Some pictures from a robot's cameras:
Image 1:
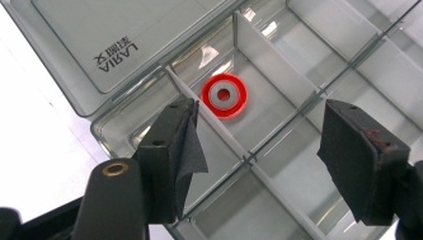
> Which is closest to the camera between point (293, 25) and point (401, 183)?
point (401, 183)
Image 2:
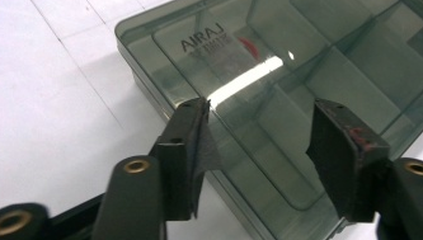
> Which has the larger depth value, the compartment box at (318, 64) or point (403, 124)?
the compartment box at (318, 64)
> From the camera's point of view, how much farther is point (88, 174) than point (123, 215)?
9.4 centimetres
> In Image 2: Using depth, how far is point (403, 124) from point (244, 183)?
9.4 centimetres
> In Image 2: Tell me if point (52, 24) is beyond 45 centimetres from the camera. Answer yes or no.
no
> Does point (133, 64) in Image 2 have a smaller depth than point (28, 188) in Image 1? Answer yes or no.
yes
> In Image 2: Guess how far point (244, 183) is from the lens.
15.3 centimetres
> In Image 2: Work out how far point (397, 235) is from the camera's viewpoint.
6.1 centimetres
